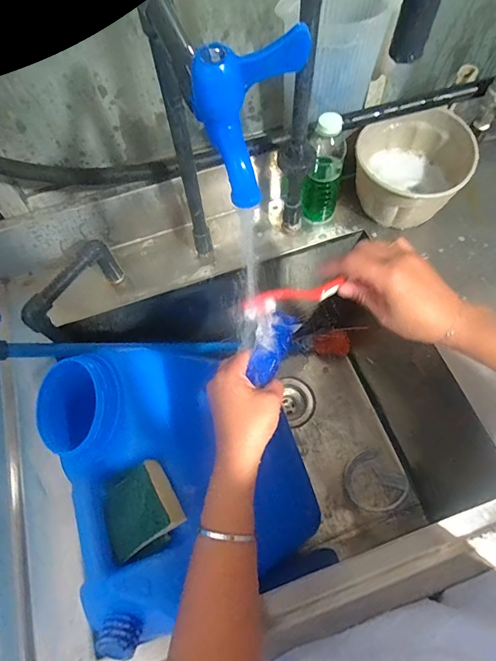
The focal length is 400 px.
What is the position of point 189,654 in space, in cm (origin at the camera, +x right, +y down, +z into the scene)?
(-4.4, 24.4, 29.9)

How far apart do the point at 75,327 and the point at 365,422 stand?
617 mm

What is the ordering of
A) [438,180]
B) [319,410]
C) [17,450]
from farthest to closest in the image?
[319,410]
[438,180]
[17,450]

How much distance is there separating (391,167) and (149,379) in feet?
1.674

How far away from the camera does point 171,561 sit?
1.382ft

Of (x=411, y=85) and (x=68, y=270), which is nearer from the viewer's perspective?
(x=68, y=270)

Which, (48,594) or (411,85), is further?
(411,85)

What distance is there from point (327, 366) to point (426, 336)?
567mm

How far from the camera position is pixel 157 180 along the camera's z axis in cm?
58.1

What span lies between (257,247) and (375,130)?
0.258 m

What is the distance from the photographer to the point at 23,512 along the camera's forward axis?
0.497 m

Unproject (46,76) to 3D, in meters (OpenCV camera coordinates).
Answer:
(-0.282, -0.355, 0.556)

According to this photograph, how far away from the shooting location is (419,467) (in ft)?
2.552

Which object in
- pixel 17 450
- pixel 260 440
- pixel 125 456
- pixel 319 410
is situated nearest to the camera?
pixel 260 440

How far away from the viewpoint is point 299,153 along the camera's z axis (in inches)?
20.52

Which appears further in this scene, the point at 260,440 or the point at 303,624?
the point at 303,624

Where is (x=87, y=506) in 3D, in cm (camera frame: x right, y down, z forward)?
(-17.1, 18.7, 42.3)

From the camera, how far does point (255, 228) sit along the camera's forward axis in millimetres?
671

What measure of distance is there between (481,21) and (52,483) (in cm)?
95.5

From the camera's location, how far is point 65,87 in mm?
575

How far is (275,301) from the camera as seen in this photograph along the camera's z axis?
15.45 inches

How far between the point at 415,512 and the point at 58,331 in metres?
0.695

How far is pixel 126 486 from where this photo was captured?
16.86 inches
